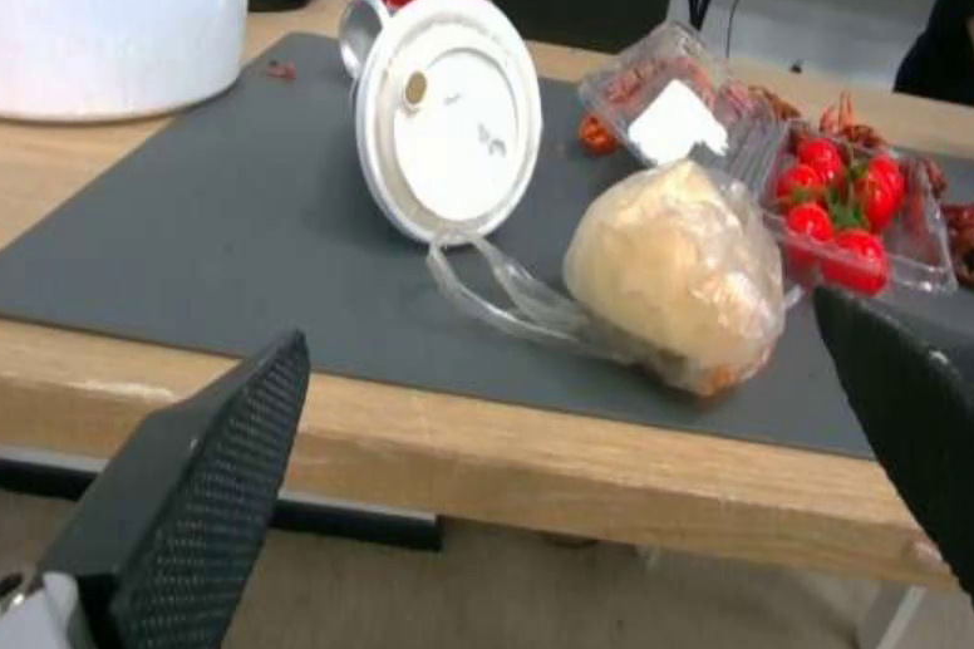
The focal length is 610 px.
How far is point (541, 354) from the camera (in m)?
0.245
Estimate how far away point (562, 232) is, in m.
0.332
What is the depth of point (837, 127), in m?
0.523
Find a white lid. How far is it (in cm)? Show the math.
Pixel: (446, 103)
Edge pixels: (357, 123), (540, 105)
Span in the image = sqrt((540 - 357)^2 + (123 - 105)^2) = 184 px
True span: about 8.8 cm
Depth = focal length * true span / span in the image = 610 * 8.8 / 184 = 29.2 cm
